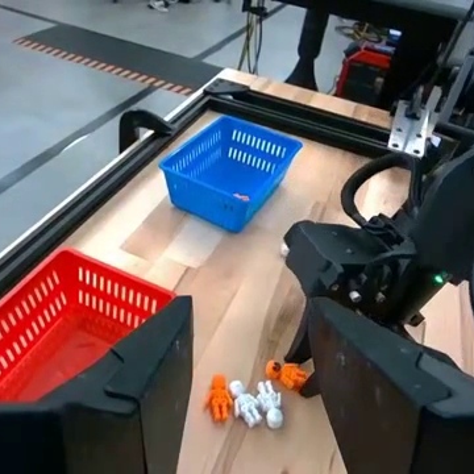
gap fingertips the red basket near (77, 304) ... 29.4 centimetres
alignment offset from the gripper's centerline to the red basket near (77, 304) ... 13.1 centimetres left / 12.4 centimetres down
